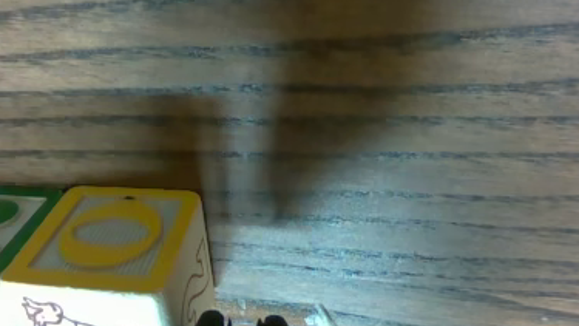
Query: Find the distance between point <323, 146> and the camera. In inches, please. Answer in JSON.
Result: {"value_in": 3.8}
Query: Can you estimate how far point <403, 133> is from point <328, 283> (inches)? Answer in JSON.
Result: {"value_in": 1.6}
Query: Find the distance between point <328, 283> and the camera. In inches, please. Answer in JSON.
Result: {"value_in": 4.6}
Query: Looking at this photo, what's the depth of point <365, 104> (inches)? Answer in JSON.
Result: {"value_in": 3.6}
